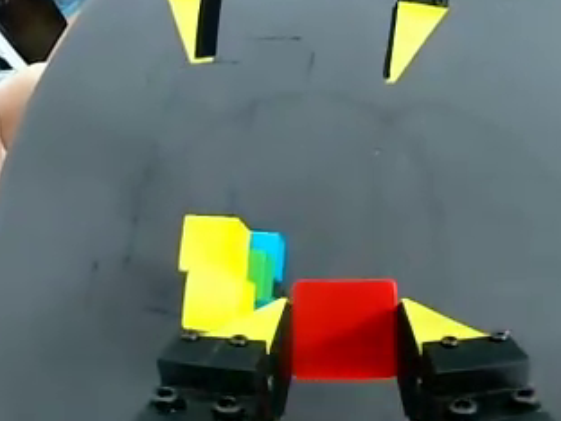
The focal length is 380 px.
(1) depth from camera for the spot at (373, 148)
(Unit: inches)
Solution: 11.6 inches
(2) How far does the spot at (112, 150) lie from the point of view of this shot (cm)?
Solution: 33.4 centimetres
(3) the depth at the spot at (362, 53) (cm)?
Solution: 32.8 centimetres
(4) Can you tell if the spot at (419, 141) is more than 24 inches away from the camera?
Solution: no
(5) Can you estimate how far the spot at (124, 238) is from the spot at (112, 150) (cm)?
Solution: 8.9 centimetres
